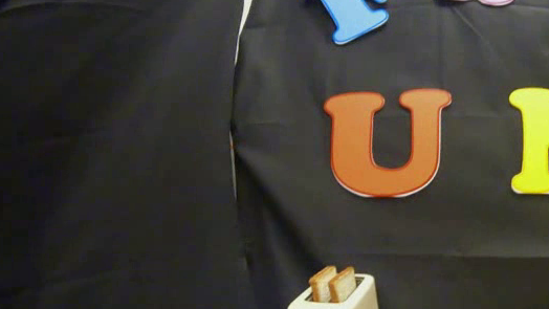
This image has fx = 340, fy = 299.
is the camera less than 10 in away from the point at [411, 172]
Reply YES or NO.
NO.
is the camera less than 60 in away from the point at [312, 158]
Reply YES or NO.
YES.
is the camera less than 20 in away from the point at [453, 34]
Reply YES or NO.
NO.
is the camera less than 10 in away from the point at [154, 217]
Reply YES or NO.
NO.
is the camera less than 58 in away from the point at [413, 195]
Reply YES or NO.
YES.
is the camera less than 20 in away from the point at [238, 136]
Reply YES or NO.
NO.
